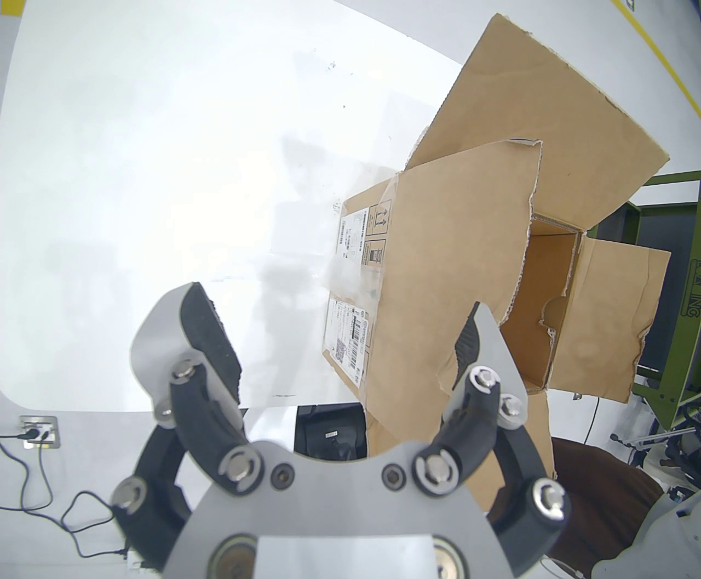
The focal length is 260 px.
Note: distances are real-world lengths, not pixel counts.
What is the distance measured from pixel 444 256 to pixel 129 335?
37.9 cm

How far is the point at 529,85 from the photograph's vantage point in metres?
0.184

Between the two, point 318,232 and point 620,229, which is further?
point 620,229

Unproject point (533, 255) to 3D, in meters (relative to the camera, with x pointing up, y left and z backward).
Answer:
(0.056, -0.291, -0.384)

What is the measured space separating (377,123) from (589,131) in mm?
266

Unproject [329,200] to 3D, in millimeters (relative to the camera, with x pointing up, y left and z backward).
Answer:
(135, 16, -384)

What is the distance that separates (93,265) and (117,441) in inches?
10.21

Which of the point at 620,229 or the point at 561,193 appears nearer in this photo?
the point at 561,193

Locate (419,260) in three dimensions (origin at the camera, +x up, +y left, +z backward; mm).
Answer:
(26, -63, -211)

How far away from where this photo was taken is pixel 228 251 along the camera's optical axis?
1.143 ft

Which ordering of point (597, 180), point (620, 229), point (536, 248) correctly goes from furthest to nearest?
point (620, 229) > point (536, 248) > point (597, 180)

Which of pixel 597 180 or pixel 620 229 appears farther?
pixel 620 229

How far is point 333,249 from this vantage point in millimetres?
398

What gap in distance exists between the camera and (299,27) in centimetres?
33.1

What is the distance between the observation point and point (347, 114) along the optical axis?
1.221ft

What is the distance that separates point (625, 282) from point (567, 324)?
0.290ft

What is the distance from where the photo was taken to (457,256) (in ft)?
0.585

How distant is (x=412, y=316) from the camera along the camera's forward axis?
0.213m

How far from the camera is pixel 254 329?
376 millimetres

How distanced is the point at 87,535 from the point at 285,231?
0.589 meters

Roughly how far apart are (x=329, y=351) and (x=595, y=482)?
860 millimetres

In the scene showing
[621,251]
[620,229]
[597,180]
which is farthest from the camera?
[620,229]

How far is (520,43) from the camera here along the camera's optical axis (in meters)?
0.161
